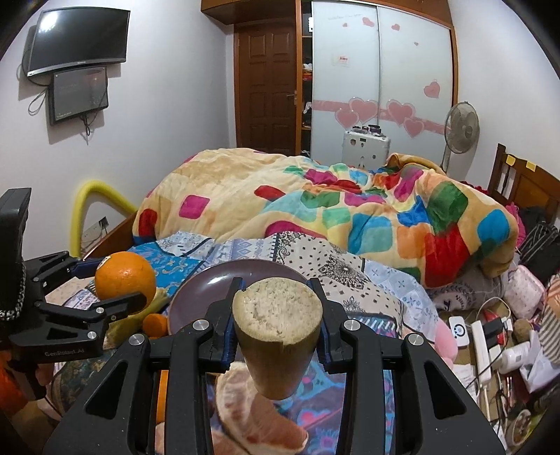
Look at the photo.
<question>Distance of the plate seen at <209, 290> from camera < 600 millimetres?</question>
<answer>Yes.</answer>
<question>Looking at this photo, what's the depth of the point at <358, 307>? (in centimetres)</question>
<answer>26.7 centimetres.</answer>
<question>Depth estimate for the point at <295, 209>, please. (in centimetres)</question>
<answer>55.1 centimetres.</answer>
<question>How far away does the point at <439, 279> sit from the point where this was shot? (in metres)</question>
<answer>0.407 metres.</answer>
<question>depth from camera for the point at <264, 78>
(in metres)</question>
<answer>2.118 metres.</answer>
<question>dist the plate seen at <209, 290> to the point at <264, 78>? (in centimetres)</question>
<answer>265.1 centimetres.</answer>
